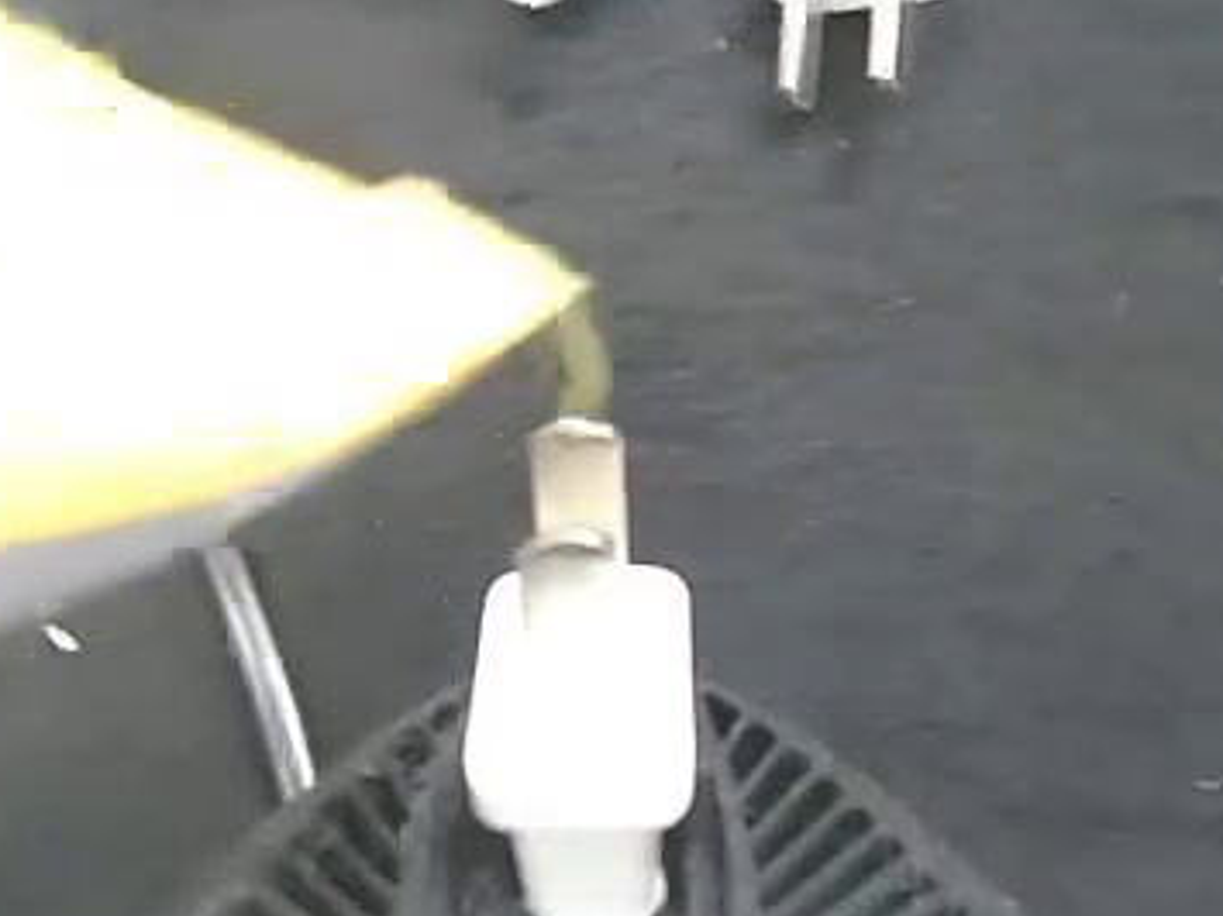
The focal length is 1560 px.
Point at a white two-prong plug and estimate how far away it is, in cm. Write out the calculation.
Position in the image: (573, 683)
Opposite edges: (465, 722), (697, 755)
Apparent size = √((697 - 465)² + (755 - 722)²) = 234 px
True size ≈ 1.7 cm
Depth = focal length · true size / apparent size = 1560 · 1.7 / 234 = 11.3 cm
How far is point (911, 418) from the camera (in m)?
0.199
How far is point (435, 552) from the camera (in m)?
0.184
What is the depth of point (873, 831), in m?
0.108
